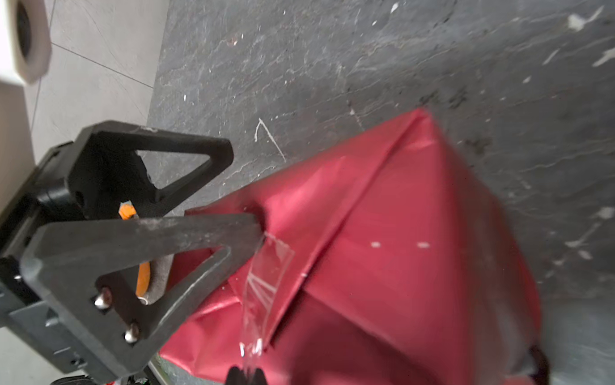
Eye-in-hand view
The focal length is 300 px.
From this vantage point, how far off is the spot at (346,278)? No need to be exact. around 0.09 metres
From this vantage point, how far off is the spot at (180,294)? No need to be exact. around 0.12 metres
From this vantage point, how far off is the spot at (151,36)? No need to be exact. around 0.62 metres
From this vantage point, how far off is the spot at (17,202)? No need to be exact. around 0.11 metres
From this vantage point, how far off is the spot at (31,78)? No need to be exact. around 0.09 metres
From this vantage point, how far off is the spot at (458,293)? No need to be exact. around 0.08 metres
